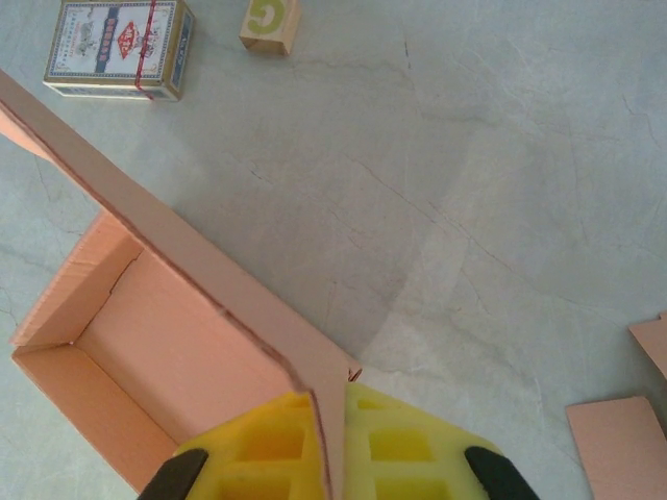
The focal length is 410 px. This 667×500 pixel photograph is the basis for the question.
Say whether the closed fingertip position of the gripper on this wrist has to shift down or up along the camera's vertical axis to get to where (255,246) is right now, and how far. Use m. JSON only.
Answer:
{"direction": "up", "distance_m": 0.038}

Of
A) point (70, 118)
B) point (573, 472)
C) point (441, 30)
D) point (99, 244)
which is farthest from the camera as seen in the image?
point (70, 118)

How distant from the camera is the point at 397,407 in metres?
0.077

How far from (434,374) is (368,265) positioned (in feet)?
0.217

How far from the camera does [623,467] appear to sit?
7.30 inches

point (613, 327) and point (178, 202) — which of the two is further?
point (178, 202)

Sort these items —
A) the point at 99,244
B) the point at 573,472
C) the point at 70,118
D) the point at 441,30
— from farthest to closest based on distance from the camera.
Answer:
the point at 70,118
the point at 441,30
the point at 99,244
the point at 573,472

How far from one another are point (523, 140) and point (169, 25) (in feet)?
0.721

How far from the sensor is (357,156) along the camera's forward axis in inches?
9.25

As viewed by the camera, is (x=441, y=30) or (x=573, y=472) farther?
(x=441, y=30)

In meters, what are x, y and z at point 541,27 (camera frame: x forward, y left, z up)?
(0.228, -0.119, 0.126)

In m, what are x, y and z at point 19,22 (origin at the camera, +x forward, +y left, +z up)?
(0.294, 0.224, 0.166)

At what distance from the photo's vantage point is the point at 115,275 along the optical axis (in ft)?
0.781

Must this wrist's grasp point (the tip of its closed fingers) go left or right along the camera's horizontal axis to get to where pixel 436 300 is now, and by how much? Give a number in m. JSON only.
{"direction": "right", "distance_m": 0.055}

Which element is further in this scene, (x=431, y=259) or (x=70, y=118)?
(x=70, y=118)

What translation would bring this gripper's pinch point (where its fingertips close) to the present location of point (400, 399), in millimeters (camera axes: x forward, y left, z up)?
(119, -36, -42)

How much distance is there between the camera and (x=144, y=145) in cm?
26.1

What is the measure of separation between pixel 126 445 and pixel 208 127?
7.30 inches

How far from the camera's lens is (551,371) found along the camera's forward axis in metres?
0.201

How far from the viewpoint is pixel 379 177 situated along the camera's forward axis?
231mm

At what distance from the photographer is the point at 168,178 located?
255mm

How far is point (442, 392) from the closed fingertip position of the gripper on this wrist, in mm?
134

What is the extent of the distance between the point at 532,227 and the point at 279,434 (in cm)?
18.8

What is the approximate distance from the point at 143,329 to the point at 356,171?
0.505 ft

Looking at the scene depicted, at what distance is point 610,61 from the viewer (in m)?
0.218

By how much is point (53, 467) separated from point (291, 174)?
22.2 cm

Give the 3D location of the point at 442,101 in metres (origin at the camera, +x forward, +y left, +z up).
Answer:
(0.231, -0.064, 0.085)
